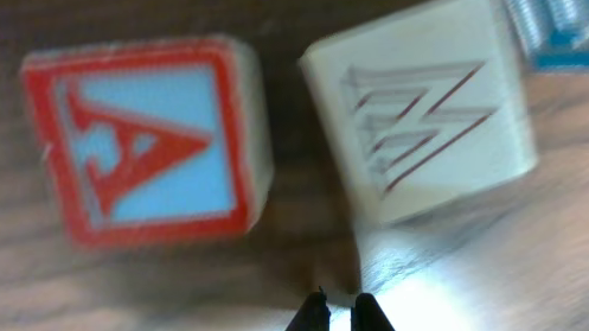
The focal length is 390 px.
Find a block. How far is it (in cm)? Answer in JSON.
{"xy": [149, 115], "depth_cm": 5.7}
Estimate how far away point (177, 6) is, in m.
0.079
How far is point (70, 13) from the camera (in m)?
0.078
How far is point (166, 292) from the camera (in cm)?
9.6
